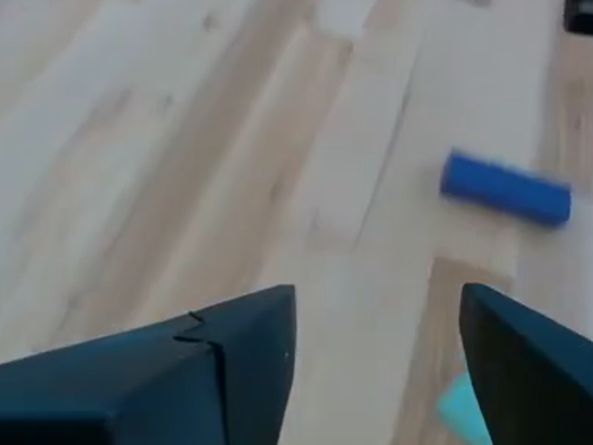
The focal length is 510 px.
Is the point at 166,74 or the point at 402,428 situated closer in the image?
the point at 402,428

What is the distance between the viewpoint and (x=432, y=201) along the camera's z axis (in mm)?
303

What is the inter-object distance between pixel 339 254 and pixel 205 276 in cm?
7.3

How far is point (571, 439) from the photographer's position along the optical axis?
6.3 centimetres

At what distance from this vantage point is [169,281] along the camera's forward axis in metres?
0.267

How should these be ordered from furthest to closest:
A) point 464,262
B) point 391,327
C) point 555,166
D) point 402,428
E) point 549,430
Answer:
point 555,166
point 464,262
point 391,327
point 402,428
point 549,430

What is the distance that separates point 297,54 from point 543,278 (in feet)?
0.709

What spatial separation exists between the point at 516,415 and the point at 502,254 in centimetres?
22.6

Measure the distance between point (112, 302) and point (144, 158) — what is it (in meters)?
0.088

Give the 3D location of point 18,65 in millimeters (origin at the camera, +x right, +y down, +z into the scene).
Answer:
(-174, -98, 329)

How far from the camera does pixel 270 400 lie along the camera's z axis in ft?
0.270

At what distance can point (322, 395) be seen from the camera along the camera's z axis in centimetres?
24.4

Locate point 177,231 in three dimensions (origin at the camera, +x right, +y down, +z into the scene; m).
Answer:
(-0.064, 0.005, 0.281)

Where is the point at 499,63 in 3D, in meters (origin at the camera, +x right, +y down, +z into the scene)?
(0.150, -0.117, 0.366)

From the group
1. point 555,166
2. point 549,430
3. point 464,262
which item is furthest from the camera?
point 555,166

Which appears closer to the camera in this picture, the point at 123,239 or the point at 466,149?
the point at 123,239

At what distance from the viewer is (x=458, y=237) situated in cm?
29.2

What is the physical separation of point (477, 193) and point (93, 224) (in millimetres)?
217

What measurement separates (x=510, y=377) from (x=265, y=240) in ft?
0.685

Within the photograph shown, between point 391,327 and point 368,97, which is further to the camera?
point 368,97

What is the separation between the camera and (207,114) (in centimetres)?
32.1

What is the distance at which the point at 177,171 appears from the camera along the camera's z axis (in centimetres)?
30.0

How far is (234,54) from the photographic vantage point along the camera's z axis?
0.348 meters
